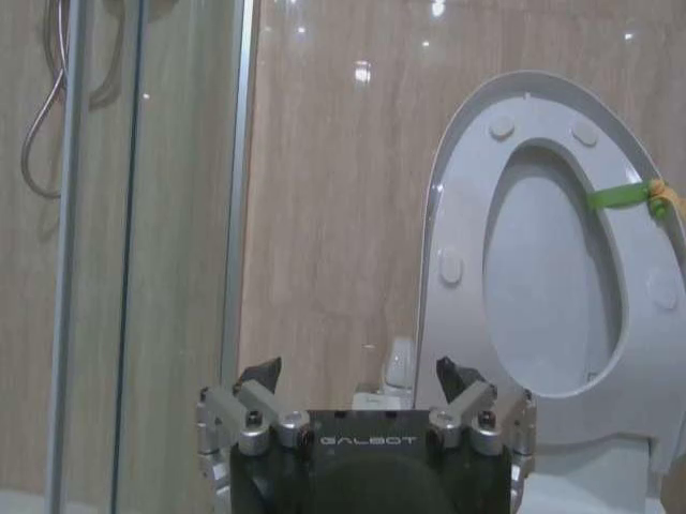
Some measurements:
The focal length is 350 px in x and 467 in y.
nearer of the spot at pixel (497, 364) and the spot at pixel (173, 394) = spot at pixel (497, 364)
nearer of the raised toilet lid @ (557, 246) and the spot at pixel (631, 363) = spot at pixel (631, 363)
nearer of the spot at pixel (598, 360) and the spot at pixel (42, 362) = spot at pixel (598, 360)
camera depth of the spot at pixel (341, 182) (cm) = 91.7
